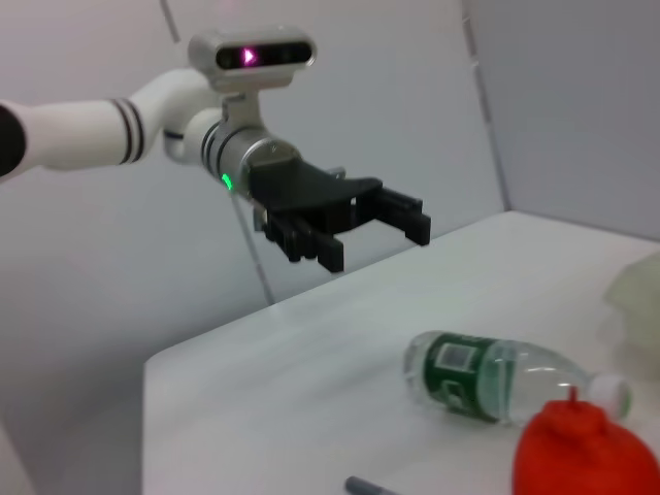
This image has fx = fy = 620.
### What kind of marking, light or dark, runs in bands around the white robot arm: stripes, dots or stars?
stripes

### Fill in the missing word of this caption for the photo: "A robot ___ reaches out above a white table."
arm

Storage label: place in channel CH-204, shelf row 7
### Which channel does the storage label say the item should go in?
CH-204

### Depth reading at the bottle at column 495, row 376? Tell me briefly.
The depth of the bottle at column 495, row 376 is 46.7cm.

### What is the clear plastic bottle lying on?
the white table

